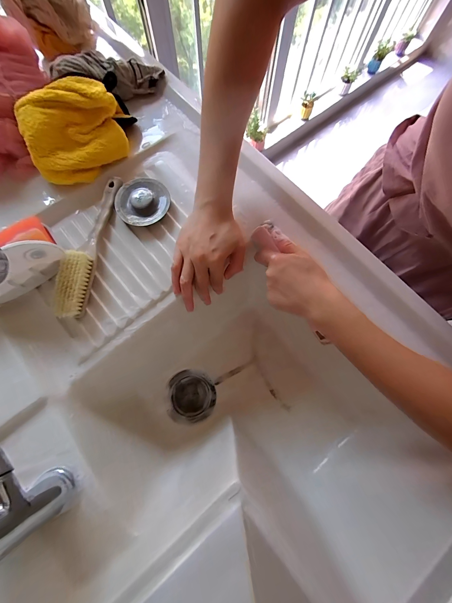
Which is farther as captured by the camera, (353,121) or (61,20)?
(353,121)

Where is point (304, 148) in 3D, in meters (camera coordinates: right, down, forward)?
(0.582, -1.134, 1.816)

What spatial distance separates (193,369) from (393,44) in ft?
7.830

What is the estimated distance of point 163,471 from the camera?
0.395 m

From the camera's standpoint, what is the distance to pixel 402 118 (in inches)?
75.65

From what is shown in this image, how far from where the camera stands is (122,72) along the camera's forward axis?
1.362 feet

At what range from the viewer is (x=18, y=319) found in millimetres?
355

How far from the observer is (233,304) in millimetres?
553

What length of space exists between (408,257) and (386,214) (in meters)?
0.093

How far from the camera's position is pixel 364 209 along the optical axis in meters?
0.489

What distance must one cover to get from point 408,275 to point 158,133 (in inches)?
21.17

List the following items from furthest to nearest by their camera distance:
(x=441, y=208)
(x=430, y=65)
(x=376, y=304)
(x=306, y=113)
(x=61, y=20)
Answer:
(x=430, y=65), (x=306, y=113), (x=61, y=20), (x=376, y=304), (x=441, y=208)

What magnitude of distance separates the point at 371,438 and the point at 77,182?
0.675 metres

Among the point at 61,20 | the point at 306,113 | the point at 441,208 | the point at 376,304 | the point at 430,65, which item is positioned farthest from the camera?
the point at 430,65

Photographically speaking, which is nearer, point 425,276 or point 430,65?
point 425,276

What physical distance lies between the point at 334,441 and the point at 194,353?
328 mm

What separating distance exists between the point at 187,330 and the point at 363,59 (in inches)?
82.85

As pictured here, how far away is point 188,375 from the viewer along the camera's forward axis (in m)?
0.534

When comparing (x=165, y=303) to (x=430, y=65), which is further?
(x=430, y=65)

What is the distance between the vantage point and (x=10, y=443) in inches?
11.99

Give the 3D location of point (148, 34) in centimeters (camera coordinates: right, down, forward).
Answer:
(-24.3, -83.3, 76.6)

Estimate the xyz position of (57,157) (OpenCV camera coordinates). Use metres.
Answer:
(-0.248, -0.212, 0.361)

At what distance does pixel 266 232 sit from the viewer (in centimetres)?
36.4
